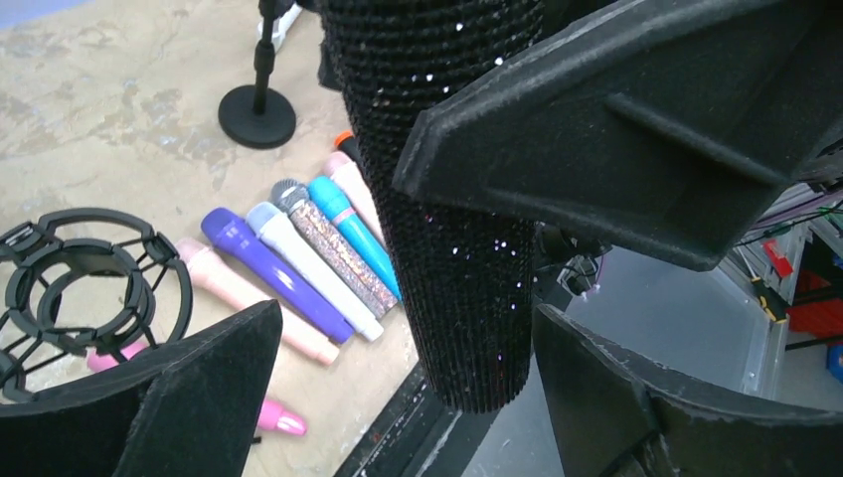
Please estimate how far the white microphone at pixel 267,221 lies ahead of the gripper tips along its pointing axis.
304 mm

Identify whether the white microphone at pixel 267,221 is left or right of the gripper in the image.
left

